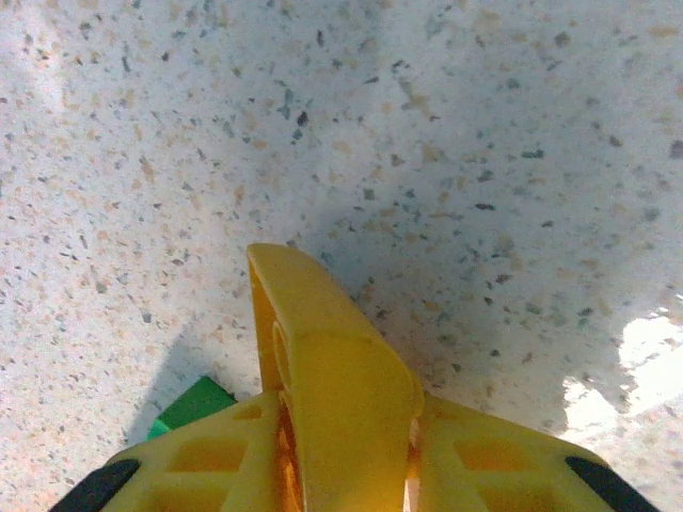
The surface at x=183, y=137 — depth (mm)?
Approximately 96 mm

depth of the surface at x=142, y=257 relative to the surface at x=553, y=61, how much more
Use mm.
Approximately 46 mm

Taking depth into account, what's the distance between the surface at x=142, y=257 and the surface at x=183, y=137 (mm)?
Approximately 37 mm

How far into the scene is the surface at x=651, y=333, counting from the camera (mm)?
Approximately 74 mm

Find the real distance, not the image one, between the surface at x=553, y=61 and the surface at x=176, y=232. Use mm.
Approximately 89 mm

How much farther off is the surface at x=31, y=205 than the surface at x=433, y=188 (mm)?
Approximately 42 mm

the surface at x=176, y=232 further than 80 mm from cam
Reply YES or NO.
YES

